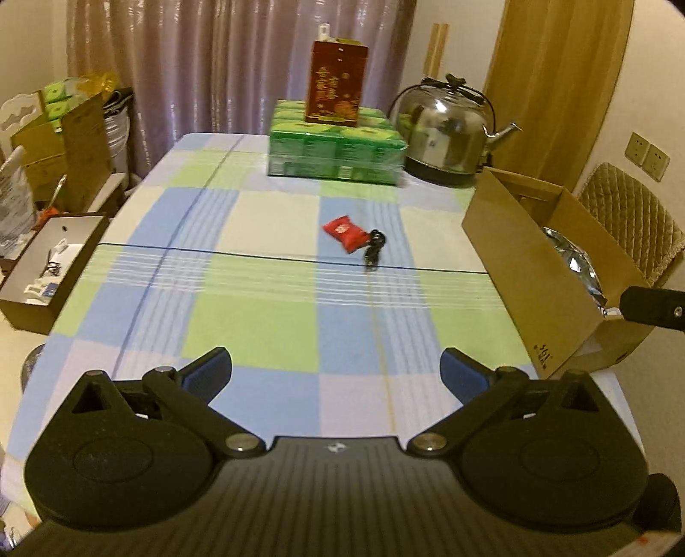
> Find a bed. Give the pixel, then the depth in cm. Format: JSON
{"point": null, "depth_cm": null}
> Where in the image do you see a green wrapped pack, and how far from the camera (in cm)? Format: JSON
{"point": [336, 152], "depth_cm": 56}
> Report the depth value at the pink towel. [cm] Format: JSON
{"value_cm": null}
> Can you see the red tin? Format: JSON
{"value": true}
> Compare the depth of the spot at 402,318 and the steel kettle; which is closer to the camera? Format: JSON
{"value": "spot at 402,318"}
